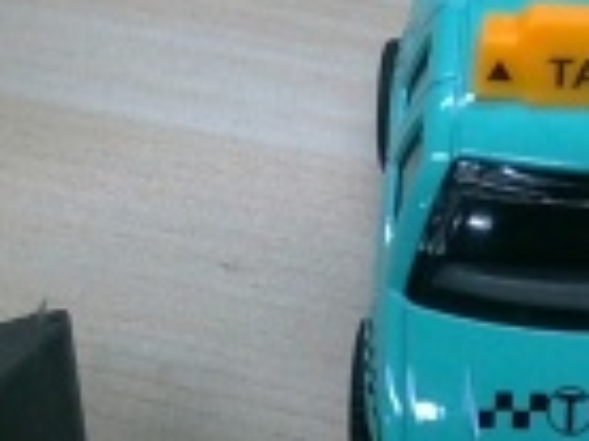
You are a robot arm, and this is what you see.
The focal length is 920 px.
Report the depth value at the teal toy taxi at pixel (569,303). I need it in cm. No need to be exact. 7 centimetres.
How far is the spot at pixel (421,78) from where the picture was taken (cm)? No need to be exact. 8 centimetres.
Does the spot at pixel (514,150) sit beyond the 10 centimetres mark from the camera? Nope.
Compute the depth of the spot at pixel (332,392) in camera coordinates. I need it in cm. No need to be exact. 10 centimetres.
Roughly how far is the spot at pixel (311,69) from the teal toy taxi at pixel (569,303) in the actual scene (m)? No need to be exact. 0.07 metres.
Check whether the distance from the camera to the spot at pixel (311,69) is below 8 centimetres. Nope.
